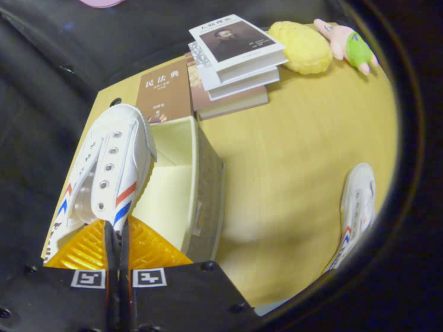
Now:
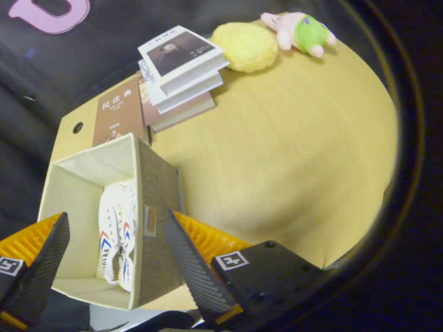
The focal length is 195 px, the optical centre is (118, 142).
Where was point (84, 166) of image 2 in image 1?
hidden
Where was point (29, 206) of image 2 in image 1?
[54, 178]
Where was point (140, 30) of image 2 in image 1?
[189, 14]
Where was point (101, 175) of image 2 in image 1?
hidden
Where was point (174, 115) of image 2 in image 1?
[224, 104]
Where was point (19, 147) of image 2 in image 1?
[51, 118]
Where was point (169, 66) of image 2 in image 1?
[226, 52]
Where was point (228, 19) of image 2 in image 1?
[282, 18]
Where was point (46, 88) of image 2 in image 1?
[86, 60]
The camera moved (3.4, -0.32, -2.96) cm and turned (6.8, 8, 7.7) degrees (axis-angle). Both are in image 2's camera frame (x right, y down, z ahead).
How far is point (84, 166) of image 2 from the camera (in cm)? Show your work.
Same point in image 1: hidden, so can't triangulate
Depth ≈ 35.7 cm
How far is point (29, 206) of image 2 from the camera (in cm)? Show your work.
Same point in image 1: (54, 178)
Lens distortion: too large to triangulate
Depth ≈ 78.3 cm
